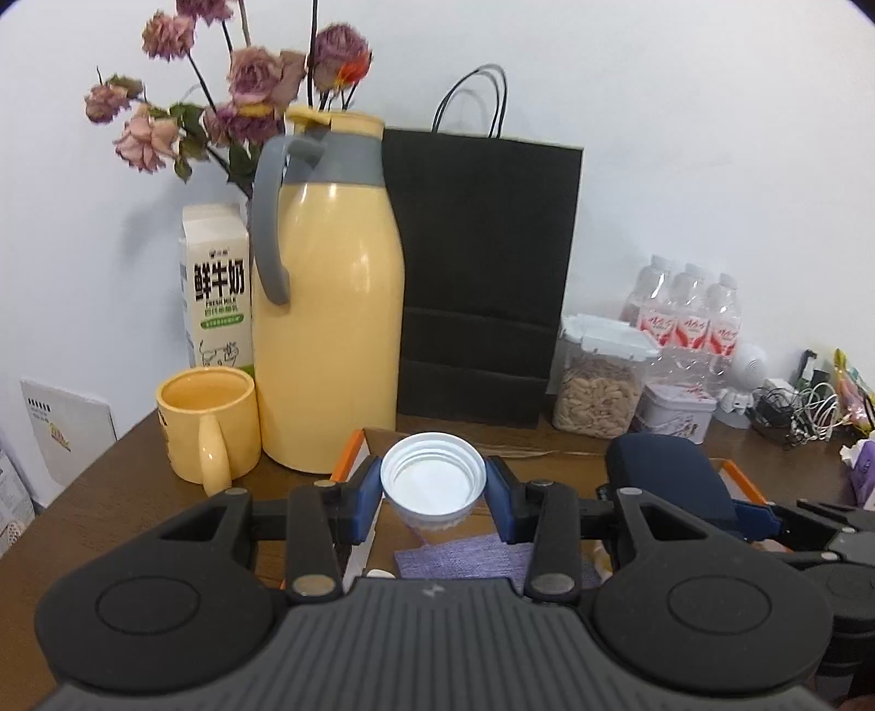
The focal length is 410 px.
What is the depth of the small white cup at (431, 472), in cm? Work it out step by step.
Actual size ≈ 3.5 cm
Opposite edges: (407, 436), (463, 520)
Size in pixels = √((463 - 407)² + (520 - 436)²) = 101 px
Depth = focal length · actual size / size in pixels = 410 · 3.5 / 101 = 14.2 cm
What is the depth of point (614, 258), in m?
0.523
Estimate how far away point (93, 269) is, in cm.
56.0
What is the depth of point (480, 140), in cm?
38.9
